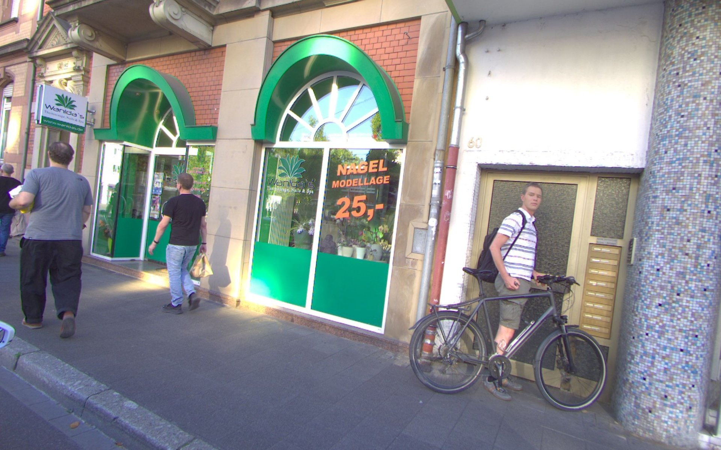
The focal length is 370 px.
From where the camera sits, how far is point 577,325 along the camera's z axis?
12.5 feet

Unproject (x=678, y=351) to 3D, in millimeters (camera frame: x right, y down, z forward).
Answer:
(2497, 890, 2931)

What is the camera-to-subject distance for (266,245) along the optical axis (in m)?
5.47

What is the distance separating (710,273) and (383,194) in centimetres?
798

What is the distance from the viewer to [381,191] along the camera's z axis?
34.7 ft

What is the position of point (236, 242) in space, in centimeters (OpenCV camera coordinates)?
(-188, 10, 553)

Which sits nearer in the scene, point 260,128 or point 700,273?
point 700,273

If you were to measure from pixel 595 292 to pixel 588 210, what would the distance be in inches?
31.7

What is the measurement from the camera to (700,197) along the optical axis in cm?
287

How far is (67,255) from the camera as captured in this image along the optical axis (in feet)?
12.1

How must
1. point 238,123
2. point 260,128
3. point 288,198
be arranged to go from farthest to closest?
point 288,198, point 238,123, point 260,128

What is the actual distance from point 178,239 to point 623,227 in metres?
4.98

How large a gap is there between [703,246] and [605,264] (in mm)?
926

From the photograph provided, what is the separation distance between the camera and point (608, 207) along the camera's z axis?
3709 millimetres

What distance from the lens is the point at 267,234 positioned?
19.0ft

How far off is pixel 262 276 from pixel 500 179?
3.50 m

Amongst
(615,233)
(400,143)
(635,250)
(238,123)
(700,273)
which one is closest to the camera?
(700,273)

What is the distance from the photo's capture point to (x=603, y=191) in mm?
3767

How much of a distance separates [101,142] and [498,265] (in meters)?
7.91

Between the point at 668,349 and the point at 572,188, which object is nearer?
the point at 668,349

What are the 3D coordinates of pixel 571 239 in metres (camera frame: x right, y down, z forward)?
(2.18, 0.05, 3.85)

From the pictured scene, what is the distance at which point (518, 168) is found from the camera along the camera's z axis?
3.97m

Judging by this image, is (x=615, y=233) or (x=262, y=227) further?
(x=262, y=227)
